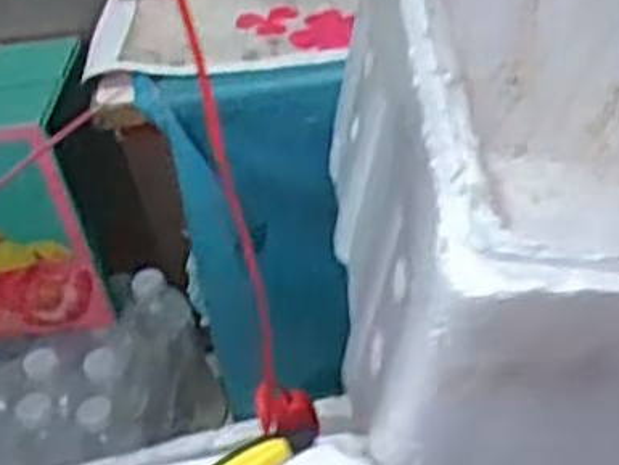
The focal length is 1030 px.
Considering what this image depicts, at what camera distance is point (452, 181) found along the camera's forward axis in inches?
17.65

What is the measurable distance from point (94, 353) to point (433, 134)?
599 millimetres

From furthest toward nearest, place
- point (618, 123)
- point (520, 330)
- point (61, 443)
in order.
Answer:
point (61, 443) → point (618, 123) → point (520, 330)

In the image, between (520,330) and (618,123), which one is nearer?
(520,330)

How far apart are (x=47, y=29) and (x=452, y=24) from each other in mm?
469

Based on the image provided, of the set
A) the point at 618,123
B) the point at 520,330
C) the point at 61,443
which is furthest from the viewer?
the point at 61,443

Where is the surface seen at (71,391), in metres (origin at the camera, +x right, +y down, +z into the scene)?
(-0.212, 0.143, 0.986)

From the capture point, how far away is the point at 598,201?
0.790 m

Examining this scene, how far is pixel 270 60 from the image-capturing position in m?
0.765

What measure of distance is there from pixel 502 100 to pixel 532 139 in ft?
0.149

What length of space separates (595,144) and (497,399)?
1.193 ft

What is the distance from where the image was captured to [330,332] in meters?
0.867

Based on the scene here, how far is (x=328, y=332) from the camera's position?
34.10 inches

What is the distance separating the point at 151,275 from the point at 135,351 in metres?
0.087

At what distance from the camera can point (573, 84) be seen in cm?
73.3

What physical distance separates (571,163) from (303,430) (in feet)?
0.958

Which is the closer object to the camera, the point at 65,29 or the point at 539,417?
the point at 539,417

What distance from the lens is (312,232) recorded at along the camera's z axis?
828mm

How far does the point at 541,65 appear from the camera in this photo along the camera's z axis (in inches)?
28.43

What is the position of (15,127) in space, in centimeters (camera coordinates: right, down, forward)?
(-23.8, -8.7, 88.8)

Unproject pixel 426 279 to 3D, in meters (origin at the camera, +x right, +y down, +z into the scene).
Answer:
(0.052, 0.021, 0.451)

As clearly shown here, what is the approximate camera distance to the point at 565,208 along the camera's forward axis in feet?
2.562
